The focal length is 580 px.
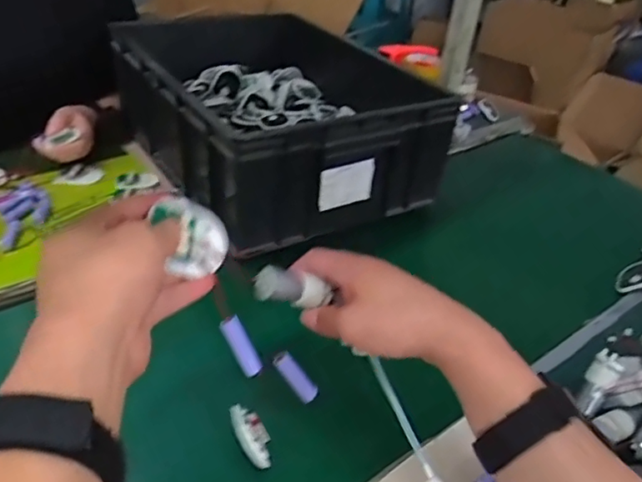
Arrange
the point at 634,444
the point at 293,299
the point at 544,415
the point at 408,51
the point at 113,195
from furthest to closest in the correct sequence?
the point at 408,51, the point at 113,195, the point at 634,444, the point at 293,299, the point at 544,415

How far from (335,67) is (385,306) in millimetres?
728

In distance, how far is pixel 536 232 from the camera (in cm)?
105.3

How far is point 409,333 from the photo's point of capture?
1.283ft

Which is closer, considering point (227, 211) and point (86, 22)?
point (227, 211)

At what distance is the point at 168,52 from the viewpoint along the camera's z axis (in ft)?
3.39

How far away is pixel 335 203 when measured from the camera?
30.55 inches

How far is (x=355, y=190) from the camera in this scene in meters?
0.79

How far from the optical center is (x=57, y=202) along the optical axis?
31.84 inches

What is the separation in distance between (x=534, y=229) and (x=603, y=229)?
115 millimetres

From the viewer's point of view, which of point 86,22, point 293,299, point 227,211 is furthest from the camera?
point 86,22

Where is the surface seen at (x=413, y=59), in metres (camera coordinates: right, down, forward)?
(0.222, -0.433, 1.380)

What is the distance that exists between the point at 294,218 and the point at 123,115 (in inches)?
16.52

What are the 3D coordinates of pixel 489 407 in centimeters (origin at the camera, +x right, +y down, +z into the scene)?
(10.8, 10.7, 36.9)

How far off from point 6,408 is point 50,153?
28.47 inches

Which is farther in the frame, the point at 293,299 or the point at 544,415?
the point at 293,299

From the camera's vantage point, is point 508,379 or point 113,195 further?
point 113,195

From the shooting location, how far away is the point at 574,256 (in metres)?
1.02

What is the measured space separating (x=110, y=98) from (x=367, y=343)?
0.79 meters

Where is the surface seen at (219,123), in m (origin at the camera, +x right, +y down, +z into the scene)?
(-0.115, -0.133, 0.657)

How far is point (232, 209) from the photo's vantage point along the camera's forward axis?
0.70 metres

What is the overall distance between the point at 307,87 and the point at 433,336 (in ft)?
2.59

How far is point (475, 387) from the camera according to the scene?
37.4 centimetres
